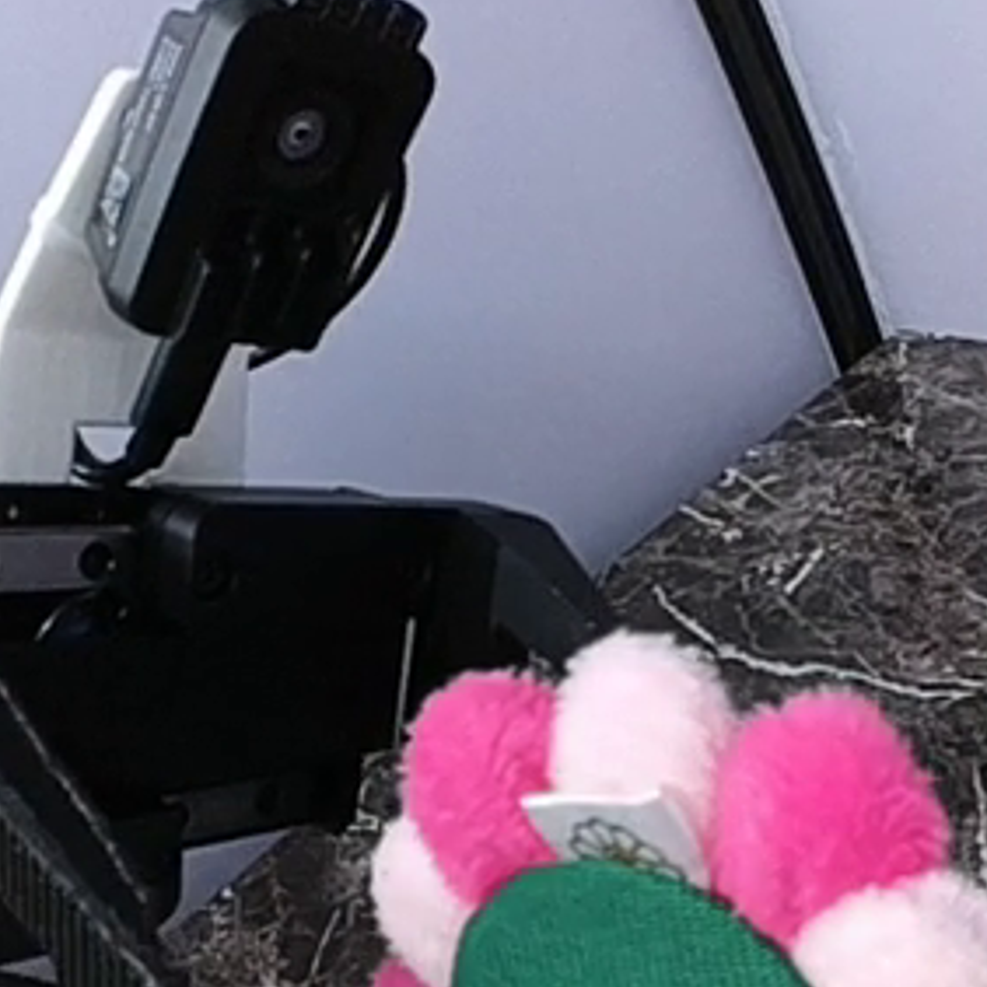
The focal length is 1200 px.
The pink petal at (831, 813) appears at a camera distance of 8 cm.
